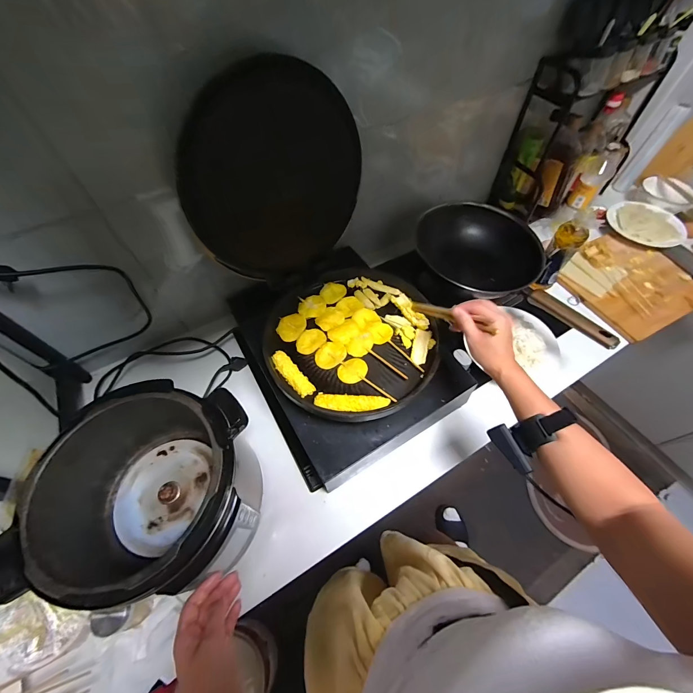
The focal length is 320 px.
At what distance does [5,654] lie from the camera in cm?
44.1

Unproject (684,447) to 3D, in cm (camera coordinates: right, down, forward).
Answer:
(125.4, 37.3, 117.1)

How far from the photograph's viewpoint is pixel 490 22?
2.057 ft

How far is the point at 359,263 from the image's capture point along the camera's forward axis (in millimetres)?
786

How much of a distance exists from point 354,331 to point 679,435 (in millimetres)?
1387

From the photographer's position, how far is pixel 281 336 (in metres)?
0.62

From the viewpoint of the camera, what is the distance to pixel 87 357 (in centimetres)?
71.5

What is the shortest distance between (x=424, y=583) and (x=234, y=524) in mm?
263

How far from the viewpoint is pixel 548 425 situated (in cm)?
39.9

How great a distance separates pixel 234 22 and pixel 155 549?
0.78m

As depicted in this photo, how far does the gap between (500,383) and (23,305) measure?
2.614ft

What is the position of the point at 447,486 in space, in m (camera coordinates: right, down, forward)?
(0.411, 0.572, 1.289)

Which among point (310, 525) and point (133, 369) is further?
point (133, 369)

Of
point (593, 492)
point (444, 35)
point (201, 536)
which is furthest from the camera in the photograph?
point (444, 35)

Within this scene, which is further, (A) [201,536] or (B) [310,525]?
(B) [310,525]

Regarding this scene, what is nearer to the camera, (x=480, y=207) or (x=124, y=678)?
(x=124, y=678)

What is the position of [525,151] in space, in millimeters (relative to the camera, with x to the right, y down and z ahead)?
(504, -548, 889)

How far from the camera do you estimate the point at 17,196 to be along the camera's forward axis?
1.634ft

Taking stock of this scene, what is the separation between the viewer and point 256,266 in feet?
2.00

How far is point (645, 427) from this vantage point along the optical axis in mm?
1261

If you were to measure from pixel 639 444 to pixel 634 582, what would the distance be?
61.85 inches

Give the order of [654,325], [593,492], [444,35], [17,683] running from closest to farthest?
[593,492] → [17,683] → [444,35] → [654,325]

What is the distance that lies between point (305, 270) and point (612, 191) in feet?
3.77
